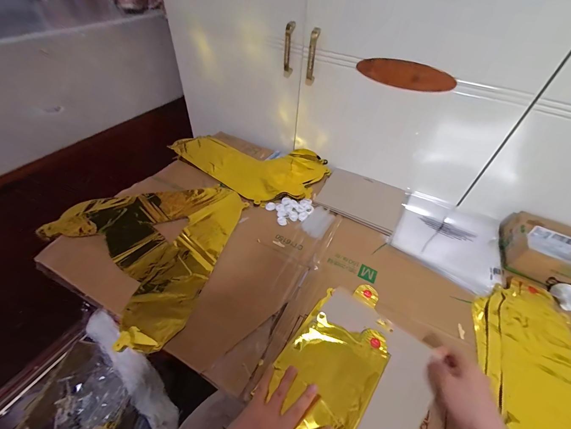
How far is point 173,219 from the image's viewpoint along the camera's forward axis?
23.17 inches

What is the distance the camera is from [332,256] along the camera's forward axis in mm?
550

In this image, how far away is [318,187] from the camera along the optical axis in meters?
0.70

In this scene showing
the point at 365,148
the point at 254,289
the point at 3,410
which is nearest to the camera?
the point at 254,289

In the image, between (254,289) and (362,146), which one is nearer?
(254,289)

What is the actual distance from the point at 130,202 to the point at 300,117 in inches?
18.93

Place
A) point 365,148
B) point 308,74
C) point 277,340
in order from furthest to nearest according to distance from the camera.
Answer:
point 365,148
point 308,74
point 277,340

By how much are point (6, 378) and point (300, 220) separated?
1334 millimetres

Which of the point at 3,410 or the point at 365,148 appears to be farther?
the point at 3,410

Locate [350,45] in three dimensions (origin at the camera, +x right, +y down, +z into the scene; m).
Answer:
(0.146, -0.381, 0.600)

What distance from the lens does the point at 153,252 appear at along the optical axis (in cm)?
52.6

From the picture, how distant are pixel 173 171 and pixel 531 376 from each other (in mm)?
872

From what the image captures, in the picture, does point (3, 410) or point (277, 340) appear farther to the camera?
point (3, 410)

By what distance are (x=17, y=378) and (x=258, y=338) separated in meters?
1.25

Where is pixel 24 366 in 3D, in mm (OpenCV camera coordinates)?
(-1028, 596, 1044)

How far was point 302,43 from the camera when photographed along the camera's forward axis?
0.60 m

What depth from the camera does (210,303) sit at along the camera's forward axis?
46.1 cm

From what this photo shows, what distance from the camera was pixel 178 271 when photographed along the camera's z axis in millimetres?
507

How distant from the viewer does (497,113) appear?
1.828 ft

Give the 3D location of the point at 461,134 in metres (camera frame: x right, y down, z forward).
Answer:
(0.403, -0.183, 0.608)

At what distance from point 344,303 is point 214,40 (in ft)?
2.71

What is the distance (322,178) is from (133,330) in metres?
0.54

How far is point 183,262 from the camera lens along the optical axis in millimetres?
517
